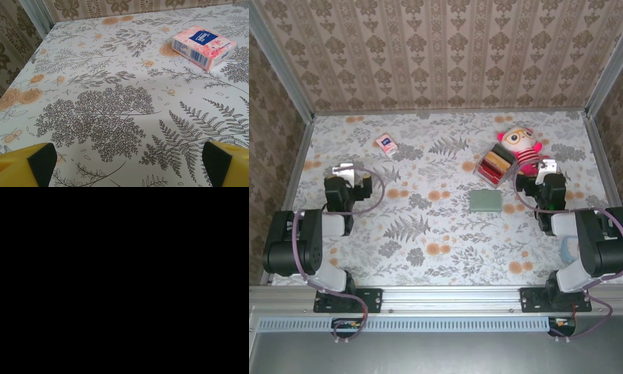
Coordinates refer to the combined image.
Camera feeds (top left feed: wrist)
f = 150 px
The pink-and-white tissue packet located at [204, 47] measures 5.4 centimeters across.
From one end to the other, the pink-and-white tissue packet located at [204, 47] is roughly 7.9 centimeters.
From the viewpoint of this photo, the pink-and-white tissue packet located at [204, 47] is 21.0 centimeters away.
